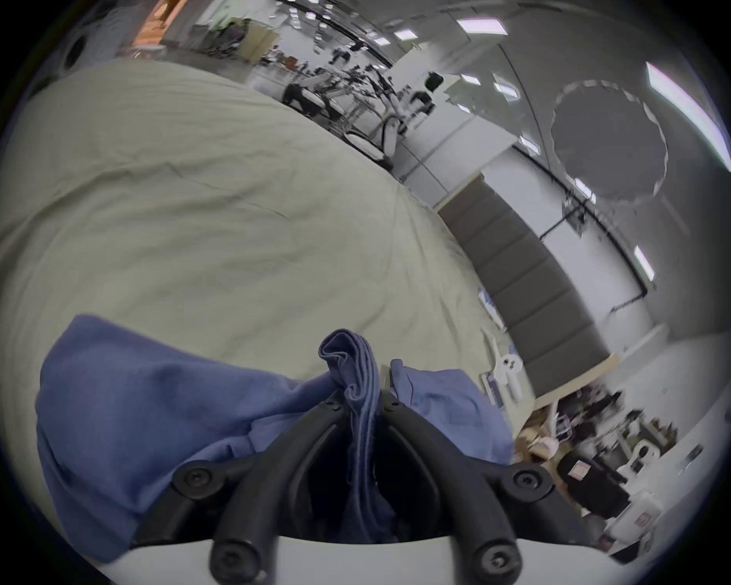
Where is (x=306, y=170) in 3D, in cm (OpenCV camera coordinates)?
(-11.1, -23.2, 37.0)

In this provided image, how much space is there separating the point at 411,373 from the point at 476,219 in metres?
1.074

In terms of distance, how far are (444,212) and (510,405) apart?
1.079 m

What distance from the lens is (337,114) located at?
365.1cm

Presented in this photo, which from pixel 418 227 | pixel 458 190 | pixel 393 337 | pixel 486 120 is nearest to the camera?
pixel 393 337

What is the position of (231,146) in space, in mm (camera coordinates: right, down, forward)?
(-205, -224, 249)

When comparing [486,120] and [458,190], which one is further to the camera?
[486,120]

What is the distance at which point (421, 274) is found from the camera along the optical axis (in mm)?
440

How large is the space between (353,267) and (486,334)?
0.436 meters

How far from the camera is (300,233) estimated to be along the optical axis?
0.823ft

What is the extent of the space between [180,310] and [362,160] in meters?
0.851

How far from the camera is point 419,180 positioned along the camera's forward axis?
3.024 metres

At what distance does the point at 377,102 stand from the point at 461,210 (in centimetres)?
319.2

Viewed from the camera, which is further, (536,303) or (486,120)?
(486,120)

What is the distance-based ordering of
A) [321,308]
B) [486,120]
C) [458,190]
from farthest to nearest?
[486,120], [458,190], [321,308]

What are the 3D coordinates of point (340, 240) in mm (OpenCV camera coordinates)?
(-34, -73, 303)

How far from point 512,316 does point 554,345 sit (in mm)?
220

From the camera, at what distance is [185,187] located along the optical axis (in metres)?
0.160

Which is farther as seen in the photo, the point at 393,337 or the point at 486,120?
the point at 486,120

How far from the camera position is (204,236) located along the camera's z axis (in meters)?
0.156

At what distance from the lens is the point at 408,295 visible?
0.345m

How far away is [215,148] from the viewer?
22.2 centimetres

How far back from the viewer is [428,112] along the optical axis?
194.5 centimetres
